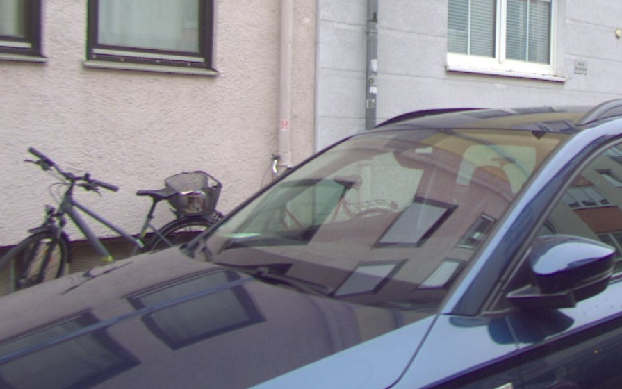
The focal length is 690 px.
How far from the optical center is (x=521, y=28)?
7.43 meters

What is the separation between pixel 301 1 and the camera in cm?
582

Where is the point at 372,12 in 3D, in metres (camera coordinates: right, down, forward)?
(0.54, -1.54, 6.00)

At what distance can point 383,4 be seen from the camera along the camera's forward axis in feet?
20.4

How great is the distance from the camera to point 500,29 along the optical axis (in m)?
7.21

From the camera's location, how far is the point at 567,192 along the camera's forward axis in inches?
120

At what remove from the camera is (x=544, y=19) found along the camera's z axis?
25.0 feet

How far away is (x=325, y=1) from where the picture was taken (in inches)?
232

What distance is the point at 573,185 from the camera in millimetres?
3127

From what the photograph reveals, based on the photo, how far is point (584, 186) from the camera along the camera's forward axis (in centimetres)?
298
